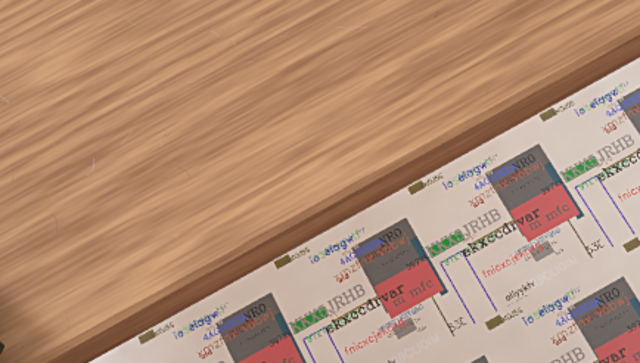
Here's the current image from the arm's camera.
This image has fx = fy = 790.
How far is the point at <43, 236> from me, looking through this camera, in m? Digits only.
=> 0.242
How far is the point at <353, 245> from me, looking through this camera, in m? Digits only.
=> 0.918
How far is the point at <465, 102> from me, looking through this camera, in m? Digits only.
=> 0.231
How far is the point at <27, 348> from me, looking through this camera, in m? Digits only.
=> 0.235
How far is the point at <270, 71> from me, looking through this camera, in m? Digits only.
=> 0.244
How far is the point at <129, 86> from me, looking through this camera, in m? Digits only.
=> 0.250
